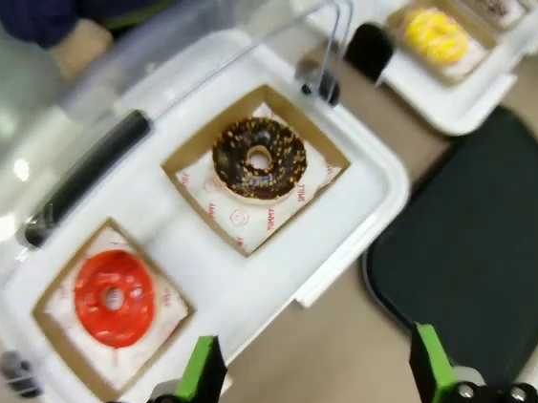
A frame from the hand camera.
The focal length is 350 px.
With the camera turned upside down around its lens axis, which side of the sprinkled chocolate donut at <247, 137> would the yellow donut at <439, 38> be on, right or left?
left
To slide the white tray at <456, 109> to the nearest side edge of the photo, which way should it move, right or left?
right
